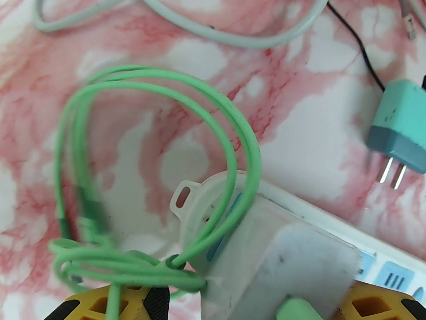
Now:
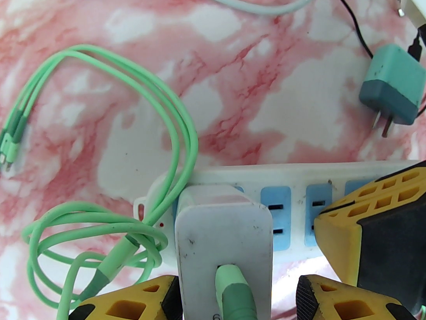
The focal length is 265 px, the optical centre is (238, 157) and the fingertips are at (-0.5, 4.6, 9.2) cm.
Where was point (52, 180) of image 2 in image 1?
[41, 239]
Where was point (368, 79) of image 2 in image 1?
[377, 124]
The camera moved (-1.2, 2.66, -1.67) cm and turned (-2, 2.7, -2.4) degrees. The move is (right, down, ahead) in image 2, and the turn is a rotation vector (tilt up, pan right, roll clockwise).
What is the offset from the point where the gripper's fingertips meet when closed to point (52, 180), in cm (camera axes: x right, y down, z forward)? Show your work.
Match in image 1: (41, 239)
Lens distortion: too large to triangulate
Depth by eye ≈ 13.2 cm
Right of the camera ≈ -11.7 cm
Down from the camera ≈ 1.5 cm
Offset = (right, down, depth) - fingertips = (-11.7, 1.5, 13.2) - (-0.5, 4.6, 9.2) = (-11.2, -3.1, 4.0) cm
Between the fingers? no
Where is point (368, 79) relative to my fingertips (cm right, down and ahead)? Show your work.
Match in image 1: (377, 124)
Lens distortion: too large to triangulate
Depth by eye ≈ 15.5 cm
Right of the camera ≈ 8.7 cm
Down from the camera ≈ -5.2 cm
Offset = (right, down, depth) - fingertips = (8.7, -5.2, 15.5) - (-0.5, 4.6, 9.2) = (9.2, -9.8, 6.3) cm
Between the fingers? no
